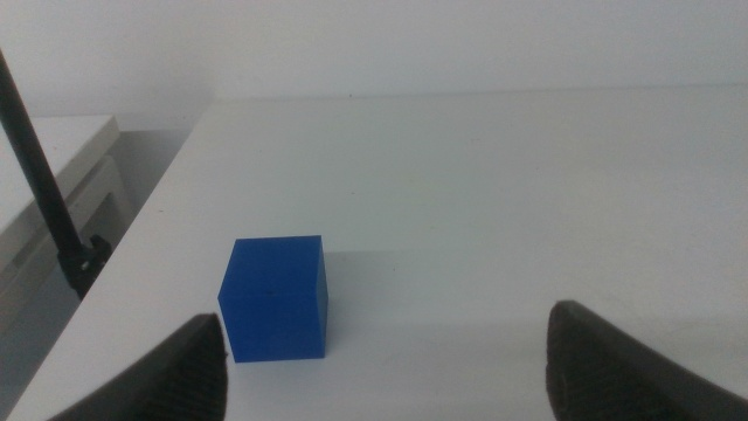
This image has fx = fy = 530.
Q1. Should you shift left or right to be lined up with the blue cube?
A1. Left

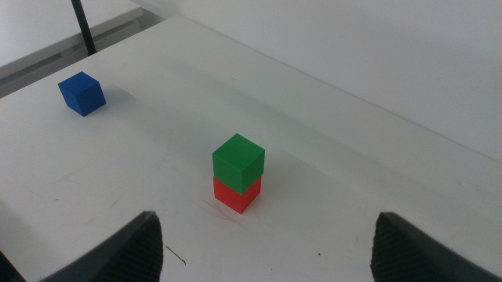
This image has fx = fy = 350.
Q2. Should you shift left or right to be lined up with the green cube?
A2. Left

